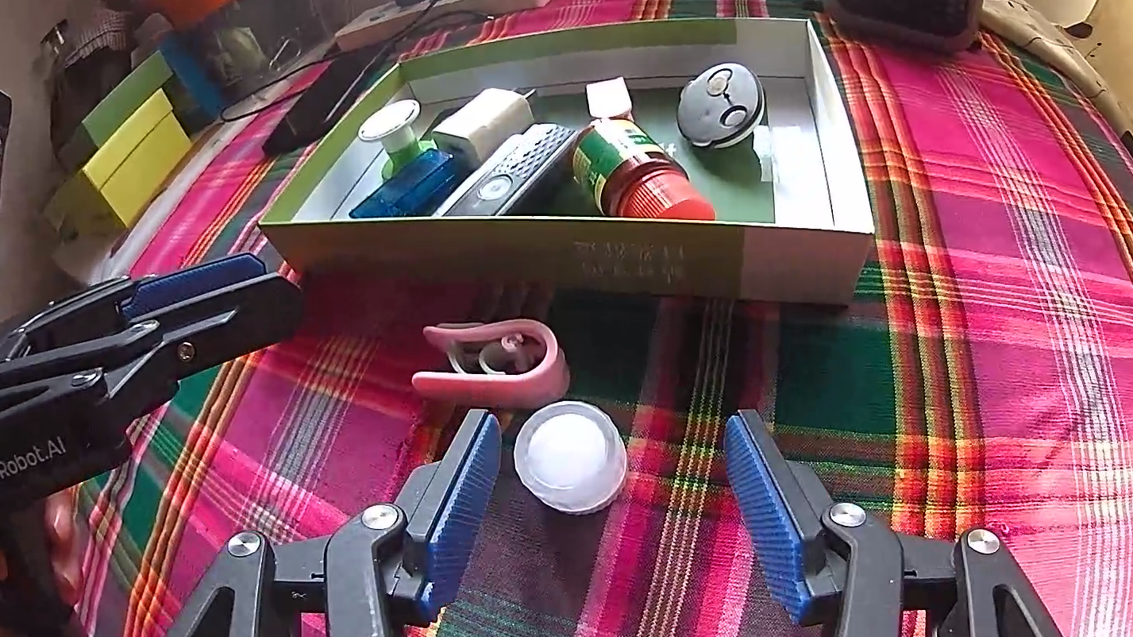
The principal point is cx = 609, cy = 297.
Measured from the camera, what are the coordinates of the pink clip along x right, y down, z forward? Please use centimetres. [-2.5, 1.5, 14.4]
camera frame is x right, y down, z forward. where is the small white round puck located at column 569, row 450, in centimetres? [-1.0, 3.8, 11.7]
